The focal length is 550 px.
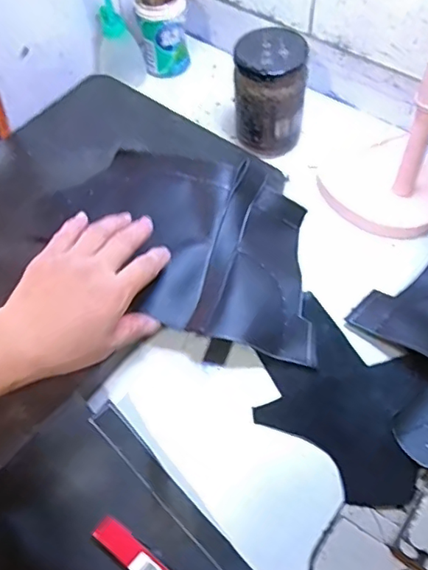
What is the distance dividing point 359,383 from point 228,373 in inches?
4.01

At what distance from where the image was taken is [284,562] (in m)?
0.356

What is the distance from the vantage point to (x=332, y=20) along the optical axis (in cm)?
56.5

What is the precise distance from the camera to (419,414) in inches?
15.62

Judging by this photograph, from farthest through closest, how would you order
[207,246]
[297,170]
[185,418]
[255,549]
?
1. [297,170]
2. [207,246]
3. [185,418]
4. [255,549]

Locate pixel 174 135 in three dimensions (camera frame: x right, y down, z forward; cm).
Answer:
(-3.9, -14.6, 55.3)

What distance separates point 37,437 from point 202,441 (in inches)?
4.72

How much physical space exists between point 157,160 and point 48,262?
0.534 ft

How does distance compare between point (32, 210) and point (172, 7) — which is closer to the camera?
point (32, 210)

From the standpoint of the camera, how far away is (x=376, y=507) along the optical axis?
1.226 feet

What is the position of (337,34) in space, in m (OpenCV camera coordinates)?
(0.124, -0.251, 0.571)

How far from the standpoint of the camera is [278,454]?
39.9 centimetres

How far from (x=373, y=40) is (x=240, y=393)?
0.369m

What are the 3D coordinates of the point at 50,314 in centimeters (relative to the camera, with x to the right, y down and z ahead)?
(-10.5, 1.9, 35.0)

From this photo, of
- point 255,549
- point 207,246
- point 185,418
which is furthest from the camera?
point 207,246

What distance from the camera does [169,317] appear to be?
0.436m

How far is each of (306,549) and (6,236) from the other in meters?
0.355

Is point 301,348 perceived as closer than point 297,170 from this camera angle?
Yes

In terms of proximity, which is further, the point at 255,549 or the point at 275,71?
the point at 275,71

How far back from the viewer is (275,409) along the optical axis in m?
0.414

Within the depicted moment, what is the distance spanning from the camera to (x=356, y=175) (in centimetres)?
52.9

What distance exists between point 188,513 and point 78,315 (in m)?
0.159

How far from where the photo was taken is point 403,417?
0.396 metres
